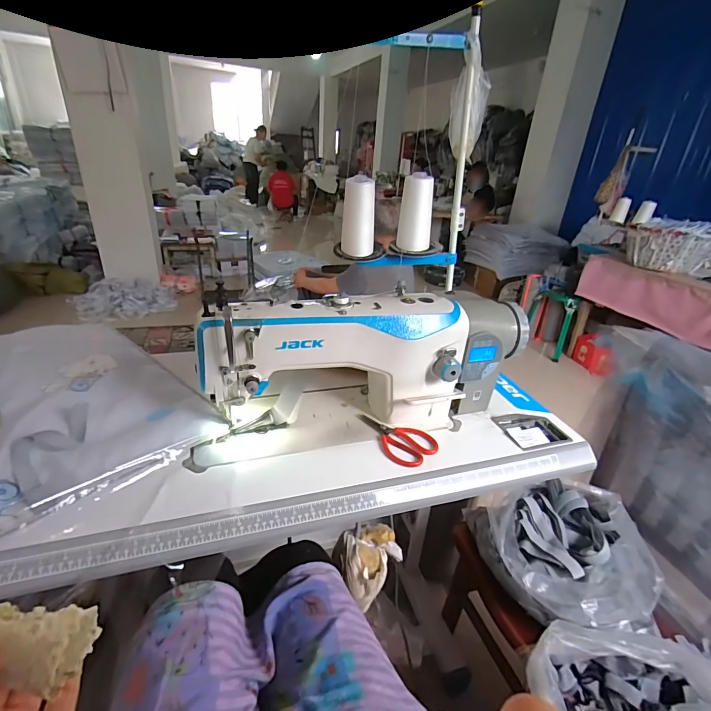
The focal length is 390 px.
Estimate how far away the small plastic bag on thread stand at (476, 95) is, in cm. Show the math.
Edges: (479, 39), (454, 157)
Real span across the view ≈ 25.4 cm
Span in pixels = √((479 - 454)² + (157 - 39)²) = 121 px
Depth = focal length × real span / span in pixels = 390 × 25.4 / 121 = 81.9 cm
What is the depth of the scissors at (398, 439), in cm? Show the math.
Edges: (361, 419), (437, 442)
Real span across the view ≈ 14.4 cm
Span in pixels = √((437 - 361)² + (442 - 419)²) = 79 px
Depth = focal length × real span / span in pixels = 390 × 14.4 / 79 = 71.1 cm
